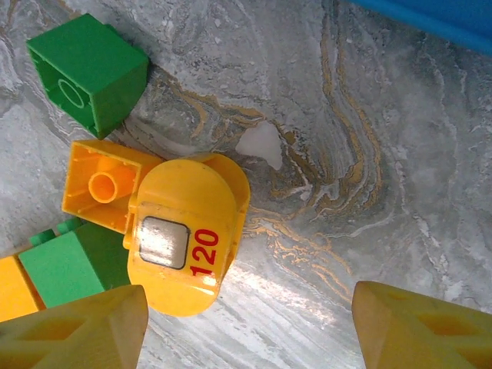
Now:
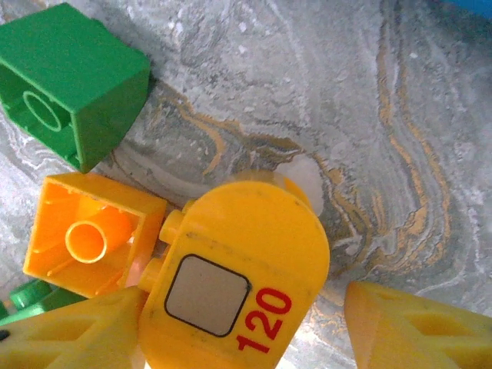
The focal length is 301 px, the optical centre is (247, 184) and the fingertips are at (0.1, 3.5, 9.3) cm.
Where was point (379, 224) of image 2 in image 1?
[325, 175]
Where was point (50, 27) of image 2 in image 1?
[75, 32]
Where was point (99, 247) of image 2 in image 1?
[112, 191]
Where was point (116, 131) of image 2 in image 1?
[125, 106]
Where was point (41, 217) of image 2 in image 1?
[72, 170]
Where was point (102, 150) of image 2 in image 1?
[115, 121]
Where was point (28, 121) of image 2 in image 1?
[61, 100]
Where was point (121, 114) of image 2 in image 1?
[128, 94]
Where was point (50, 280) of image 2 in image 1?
[80, 216]
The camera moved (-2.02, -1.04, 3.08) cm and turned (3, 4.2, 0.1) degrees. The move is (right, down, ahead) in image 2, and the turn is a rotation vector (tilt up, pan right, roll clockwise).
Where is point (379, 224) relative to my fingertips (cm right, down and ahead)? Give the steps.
Same point in image 1: (325, 175)
Lens distortion: small
Without the rotation = (325, 175) rotated by (-3, -4.2, -0.1) degrees = (302, 191)
Disparity in x = 302 − 379 = -77 px
Pixels from centre = 302 − 247 = 55 px
Depth = (focal length × move right − pixels from centre × move ahead) / disparity = (301 × (-2.02) − 55 × 3.08) / (-77) = (-608.02 − 169.4) / (-77) = -777.42 / (-77) = 10.1 cm
Right of the camera = (x − centre x) × depth / focal length = (379 − 247) × 10.1 / 301 = 4.4 cm
Down from the camera = (y − centre y) × depth / focal length = (224 − 184) × 10.1 / 301 = 1.3 cm
From the fingertips = (right, down, depth) − fingertips = (4.4, 1.3, 10.1) − (0.1, 3.5, 9.3) = (4.3, -2.2, 0.8) cm
Would the fingertips close on that exact spot? no
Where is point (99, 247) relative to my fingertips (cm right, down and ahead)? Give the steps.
Same point in image 1: (112, 191)
Lens distortion: small
Without the rotation = (112, 191) rotated by (-3, -4.2, -0.1) degrees = (84, 208)
Disparity in y = 208 − 247 = -39 px
Pixels from centre = 208 − 184 = 24 px
Depth = (focal length × move down − pixels from centre × move ahead) / disparity = (301 × (-1.04) − 24 × 3.08) / (-39) = (-313.04 − 73.92) / (-39) = -386.96 / (-39) = 9.9 cm
Right of the camera = (x − centre x) × depth / focal length = (99 − 247) × 9.9 / 301 = -4.9 cm
Down from the camera = (y − centre y) × depth / focal length = (247 − 184) × 9.9 / 301 = 2.1 cm
From the fingertips = (right, down, depth) − fingertips = (-4.9, 2.1, 9.9) − (0.1, 3.5, 9.3) = (-5.0, -1.4, 0.6) cm
Would the fingertips close on that exact spot? maybe
